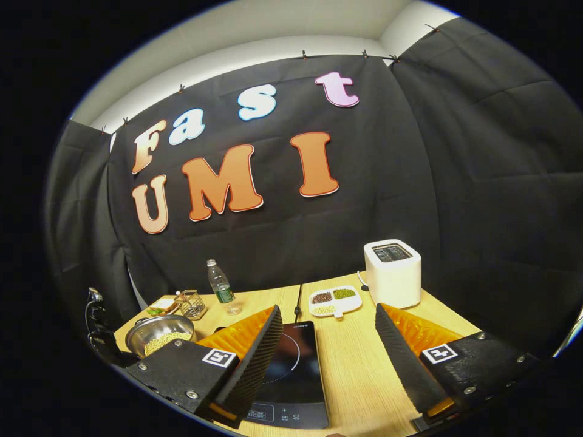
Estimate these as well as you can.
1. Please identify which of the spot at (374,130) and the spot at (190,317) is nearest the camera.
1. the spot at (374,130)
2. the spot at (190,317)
2
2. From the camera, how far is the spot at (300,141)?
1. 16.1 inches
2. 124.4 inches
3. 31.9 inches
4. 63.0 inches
3
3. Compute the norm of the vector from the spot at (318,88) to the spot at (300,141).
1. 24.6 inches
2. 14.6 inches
2
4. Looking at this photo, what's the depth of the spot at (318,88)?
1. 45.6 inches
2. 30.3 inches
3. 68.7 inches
2
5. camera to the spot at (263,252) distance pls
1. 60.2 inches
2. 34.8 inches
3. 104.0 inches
2
